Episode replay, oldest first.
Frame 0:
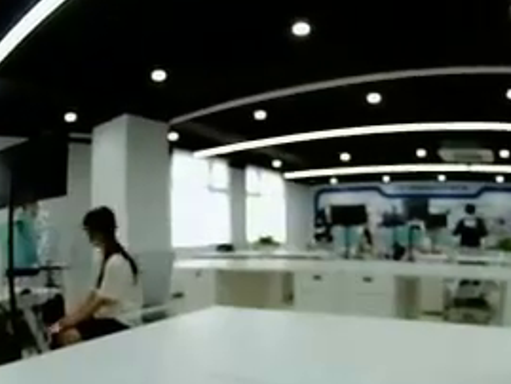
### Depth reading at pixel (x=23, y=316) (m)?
1.99 m, roughly.

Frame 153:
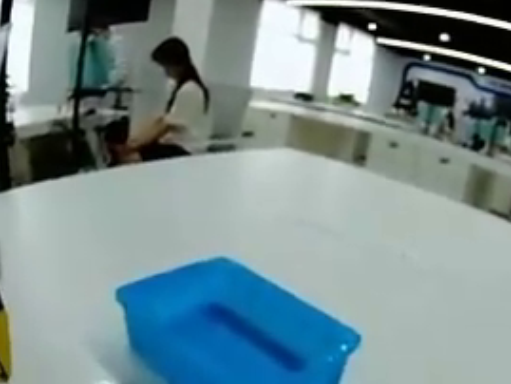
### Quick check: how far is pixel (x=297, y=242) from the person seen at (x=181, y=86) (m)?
About 1.80 m.

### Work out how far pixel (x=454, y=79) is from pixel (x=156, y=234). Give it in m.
My estimate is 5.90 m.

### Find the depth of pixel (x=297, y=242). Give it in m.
Close to 0.58 m.

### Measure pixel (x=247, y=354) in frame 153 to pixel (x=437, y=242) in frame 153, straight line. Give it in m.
They're about 0.50 m apart.

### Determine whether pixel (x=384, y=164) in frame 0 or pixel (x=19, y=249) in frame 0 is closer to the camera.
Going with pixel (x=19, y=249) in frame 0.

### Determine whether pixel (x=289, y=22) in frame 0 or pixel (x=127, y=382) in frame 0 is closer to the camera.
Pixel (x=127, y=382) in frame 0 is closer to the camera.

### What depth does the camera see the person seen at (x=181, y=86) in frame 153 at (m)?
Close to 2.18 m.

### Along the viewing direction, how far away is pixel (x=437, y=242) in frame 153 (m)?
Roughly 0.67 m.

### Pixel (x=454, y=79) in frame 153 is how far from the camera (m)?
That's 5.29 m.

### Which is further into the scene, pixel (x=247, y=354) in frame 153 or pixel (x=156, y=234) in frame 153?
That's pixel (x=156, y=234) in frame 153.

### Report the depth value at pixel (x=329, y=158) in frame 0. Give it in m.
It's 5.60 m away.

